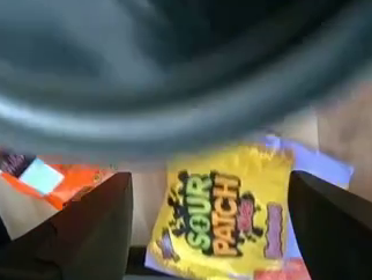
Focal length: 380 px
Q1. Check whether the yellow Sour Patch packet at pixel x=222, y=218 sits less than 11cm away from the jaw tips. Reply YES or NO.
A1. YES

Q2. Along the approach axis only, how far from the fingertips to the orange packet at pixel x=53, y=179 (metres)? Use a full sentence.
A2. The fingertips would draw even with the orange packet at pixel x=53, y=179 after a forward move of 0.060m.

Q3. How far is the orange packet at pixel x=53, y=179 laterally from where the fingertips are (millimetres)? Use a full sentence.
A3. With respect to the gripper tips, the lateral displacement of the orange packet at pixel x=53, y=179 is 71mm left.

